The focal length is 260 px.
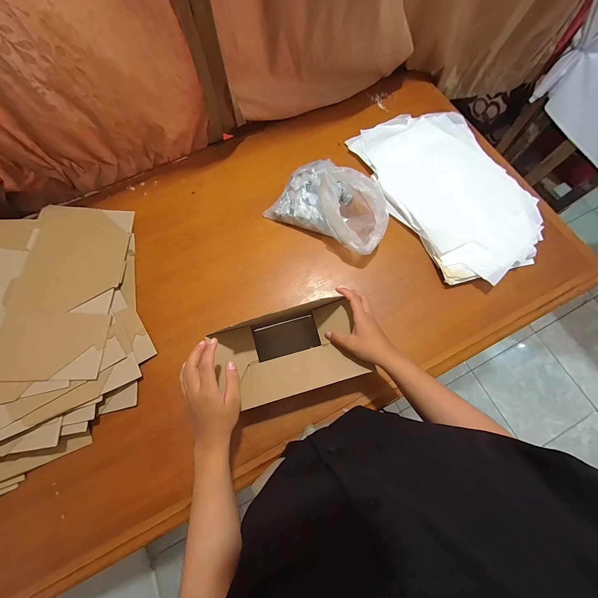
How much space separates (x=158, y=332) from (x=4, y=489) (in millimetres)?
370

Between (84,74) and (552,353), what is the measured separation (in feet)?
6.414

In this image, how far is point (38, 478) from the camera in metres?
0.494

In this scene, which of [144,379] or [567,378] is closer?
[144,379]

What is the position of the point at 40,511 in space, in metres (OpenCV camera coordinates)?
(-0.471, 0.387, 0.479)

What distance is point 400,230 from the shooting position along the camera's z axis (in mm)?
635

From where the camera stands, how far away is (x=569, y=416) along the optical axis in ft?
4.002

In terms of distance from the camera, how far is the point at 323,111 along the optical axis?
785mm

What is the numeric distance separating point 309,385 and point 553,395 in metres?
1.460

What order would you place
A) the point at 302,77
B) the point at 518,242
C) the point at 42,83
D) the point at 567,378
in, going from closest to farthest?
the point at 42,83 < the point at 518,242 < the point at 302,77 < the point at 567,378

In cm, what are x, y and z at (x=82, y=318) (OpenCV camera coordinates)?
(-44.8, 3.9, 54.2)

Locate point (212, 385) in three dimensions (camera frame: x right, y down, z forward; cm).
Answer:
(-11.8, 11.9, 35.8)

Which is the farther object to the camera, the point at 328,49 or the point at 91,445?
the point at 328,49

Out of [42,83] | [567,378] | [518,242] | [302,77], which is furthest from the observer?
[567,378]

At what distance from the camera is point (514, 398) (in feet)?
4.125

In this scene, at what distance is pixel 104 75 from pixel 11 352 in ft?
1.726

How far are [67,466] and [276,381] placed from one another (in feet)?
1.441

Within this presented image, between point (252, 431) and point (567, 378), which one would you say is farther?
point (567, 378)

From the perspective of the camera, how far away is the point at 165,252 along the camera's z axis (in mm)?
636

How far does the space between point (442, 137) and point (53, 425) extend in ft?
3.558

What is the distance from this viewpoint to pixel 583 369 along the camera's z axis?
1274 mm

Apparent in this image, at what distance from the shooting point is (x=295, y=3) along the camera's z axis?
52.6 cm

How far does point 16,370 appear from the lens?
47.2 centimetres
